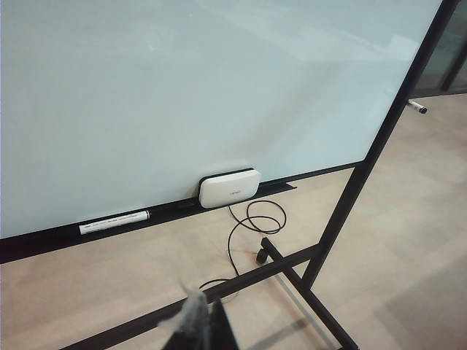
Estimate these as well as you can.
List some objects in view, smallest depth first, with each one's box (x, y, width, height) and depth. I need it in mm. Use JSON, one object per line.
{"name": "whiteboard with black frame", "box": [1, 0, 440, 238], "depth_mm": 445}
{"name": "white marker", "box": [79, 211, 71, 24], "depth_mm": 571}
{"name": "white whiteboard eraser", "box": [198, 169, 63, 40], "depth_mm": 616}
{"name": "white marker", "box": [406, 100, 22, 14], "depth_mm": 808}
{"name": "black cable", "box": [199, 200, 88, 89], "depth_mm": 1640}

